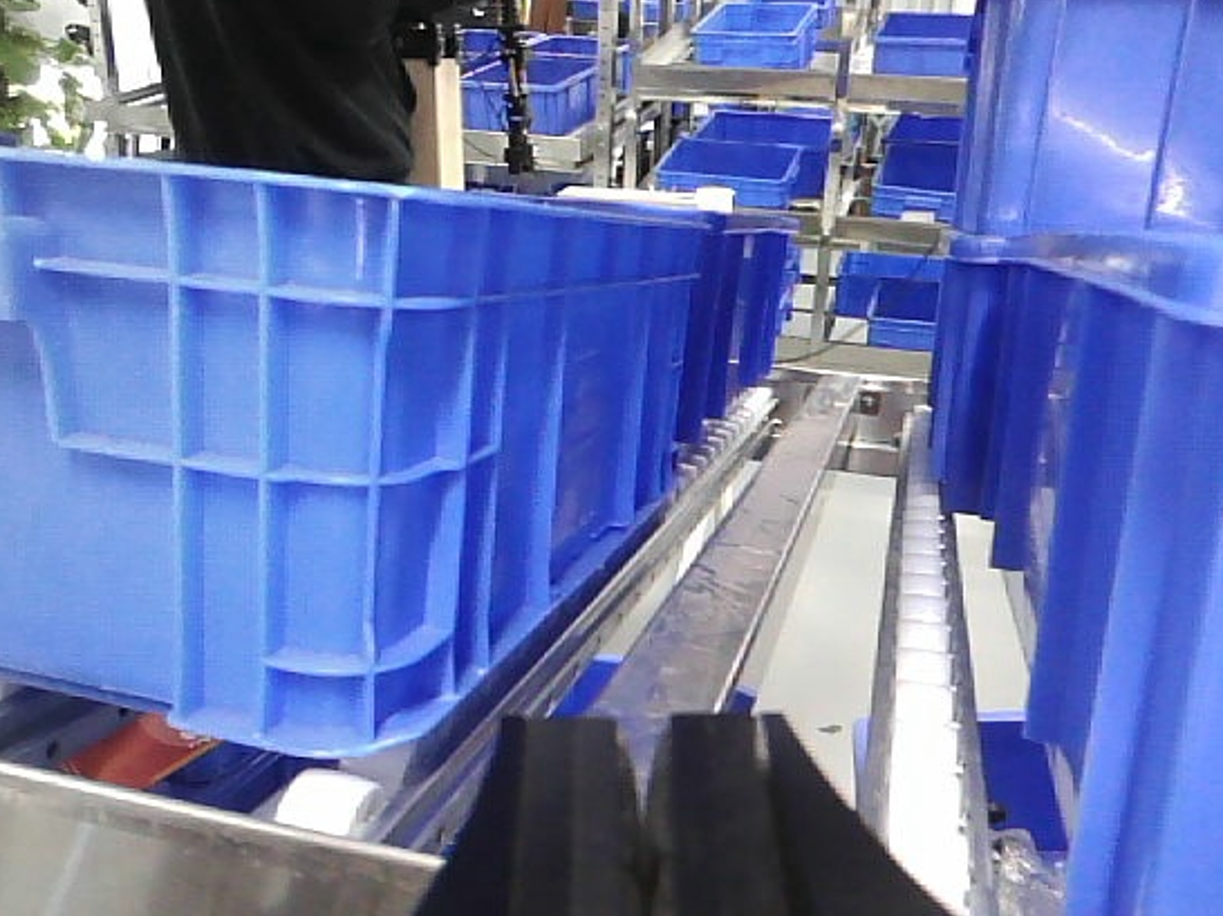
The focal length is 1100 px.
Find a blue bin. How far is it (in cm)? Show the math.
Pixel: (325, 415)
Edge pixels: (296, 753), (351, 184)
Span in pixels = sqrt((351 - 296)**2 + (753 - 184)**2) = 572 px
Real span ~ 16.0 cm
Depth = focal length * real span / span in pixels = 1100 * 16.0 / 572 = 30.8 cm
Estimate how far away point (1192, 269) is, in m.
0.19
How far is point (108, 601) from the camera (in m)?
0.33
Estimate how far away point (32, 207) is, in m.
0.29
